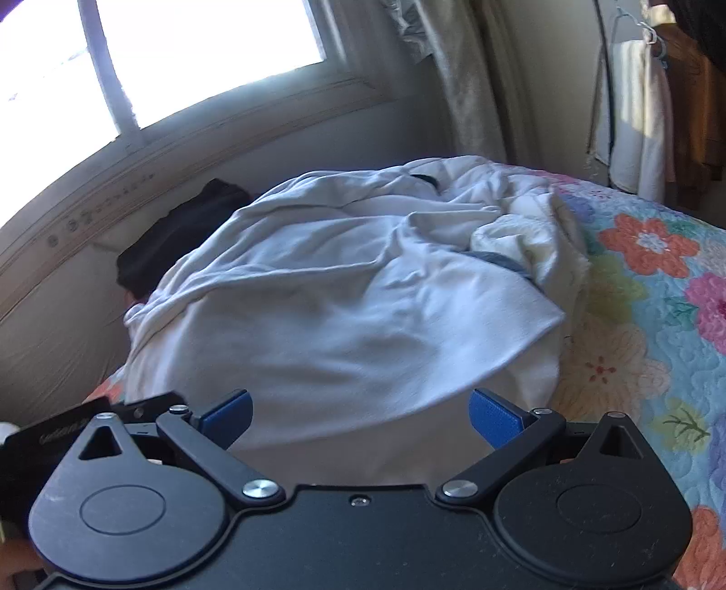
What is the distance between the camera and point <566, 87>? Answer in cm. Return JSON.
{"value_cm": 82.5}
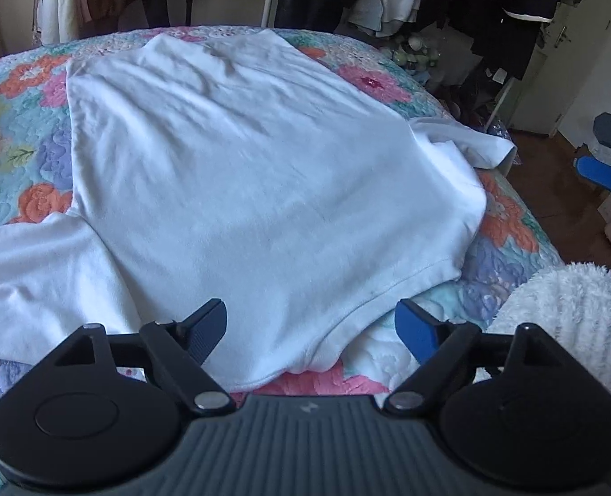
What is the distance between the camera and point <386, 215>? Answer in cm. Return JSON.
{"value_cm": 38.3}
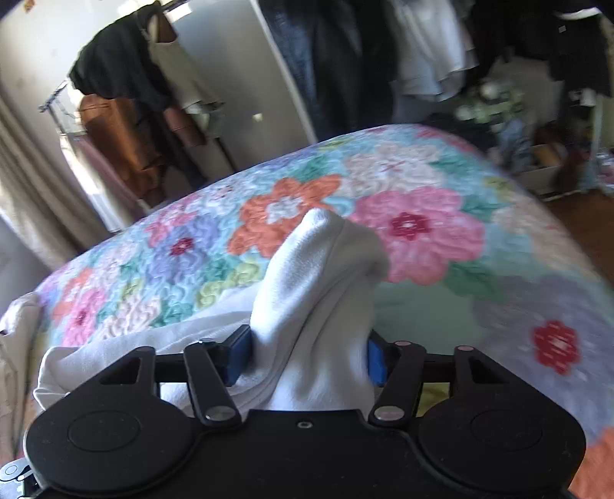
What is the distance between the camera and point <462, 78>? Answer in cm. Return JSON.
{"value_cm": 64.6}
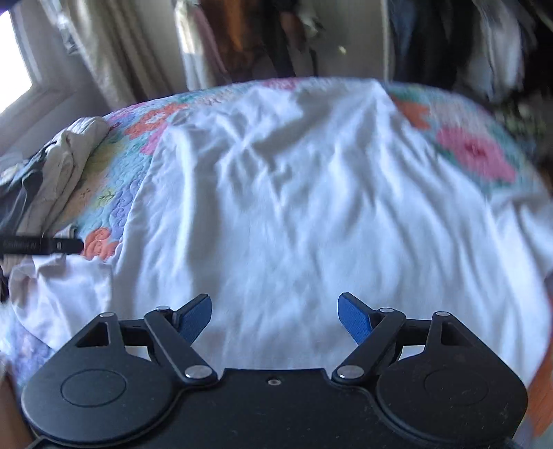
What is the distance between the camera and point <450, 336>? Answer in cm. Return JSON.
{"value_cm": 7.2}
